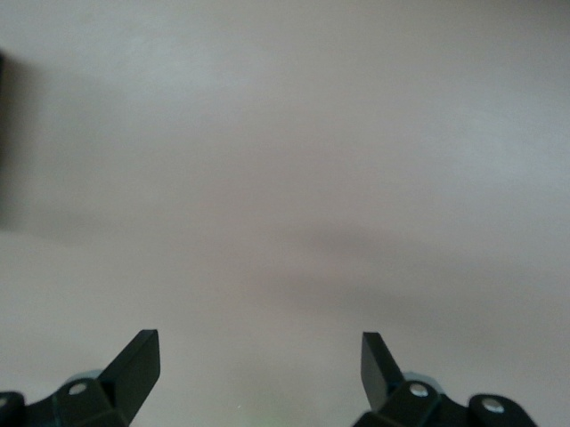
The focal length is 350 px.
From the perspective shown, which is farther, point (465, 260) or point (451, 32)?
point (465, 260)

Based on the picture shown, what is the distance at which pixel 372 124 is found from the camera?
0.499 meters

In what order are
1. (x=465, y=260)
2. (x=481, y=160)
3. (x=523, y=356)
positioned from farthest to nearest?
(x=523, y=356) → (x=465, y=260) → (x=481, y=160)

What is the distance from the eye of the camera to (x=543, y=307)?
0.570 m

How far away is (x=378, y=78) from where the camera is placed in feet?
1.593

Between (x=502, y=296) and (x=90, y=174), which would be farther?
(x=502, y=296)

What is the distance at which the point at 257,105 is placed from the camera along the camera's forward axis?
48.9cm

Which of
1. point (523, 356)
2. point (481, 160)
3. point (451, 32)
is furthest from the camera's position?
point (523, 356)

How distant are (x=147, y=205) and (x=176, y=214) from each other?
4.5 centimetres

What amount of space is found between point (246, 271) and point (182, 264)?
0.329ft

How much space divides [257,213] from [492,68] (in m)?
0.397

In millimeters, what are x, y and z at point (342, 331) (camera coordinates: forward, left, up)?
(569, -91, -193)

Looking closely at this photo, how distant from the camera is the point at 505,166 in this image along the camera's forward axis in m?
0.518

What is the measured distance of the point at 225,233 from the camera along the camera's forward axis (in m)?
0.528

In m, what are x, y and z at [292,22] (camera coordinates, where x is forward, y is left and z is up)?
(0.467, -0.007, 0.263)

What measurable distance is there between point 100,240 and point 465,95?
1.917 ft

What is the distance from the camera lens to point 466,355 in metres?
0.585

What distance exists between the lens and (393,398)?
4.04 inches

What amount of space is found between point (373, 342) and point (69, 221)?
0.529 meters

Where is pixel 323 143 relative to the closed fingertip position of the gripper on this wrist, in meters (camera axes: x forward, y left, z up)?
(0.339, -0.064, 0.164)

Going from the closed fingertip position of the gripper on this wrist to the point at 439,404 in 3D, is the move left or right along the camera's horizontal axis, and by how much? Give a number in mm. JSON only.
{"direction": "right", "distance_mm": 55}

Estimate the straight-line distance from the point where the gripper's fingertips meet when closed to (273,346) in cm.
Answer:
43.8

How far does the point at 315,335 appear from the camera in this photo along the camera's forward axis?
0.570m

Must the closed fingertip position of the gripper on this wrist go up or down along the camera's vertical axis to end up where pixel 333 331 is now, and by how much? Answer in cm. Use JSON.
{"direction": "down", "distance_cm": 13.3}

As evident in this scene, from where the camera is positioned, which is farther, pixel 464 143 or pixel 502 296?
pixel 502 296

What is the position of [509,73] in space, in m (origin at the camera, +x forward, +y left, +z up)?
(0.489, -0.319, 0.203)

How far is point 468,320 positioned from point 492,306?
0.149 ft
